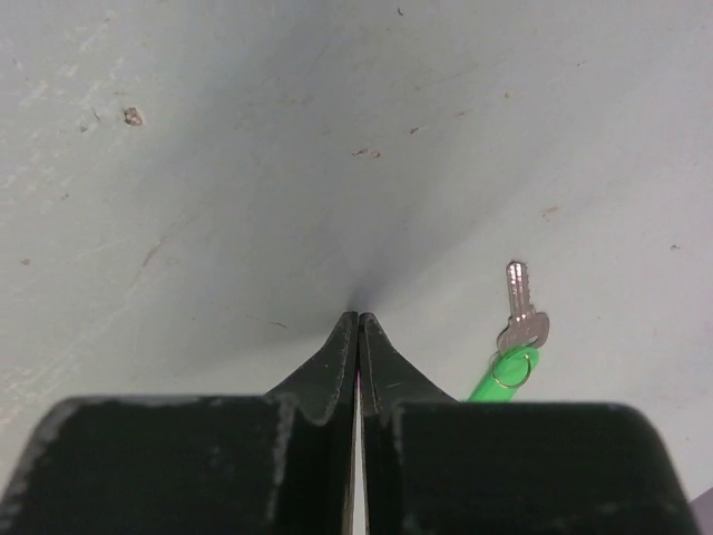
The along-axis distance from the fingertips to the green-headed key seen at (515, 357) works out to 1.1 centimeters.
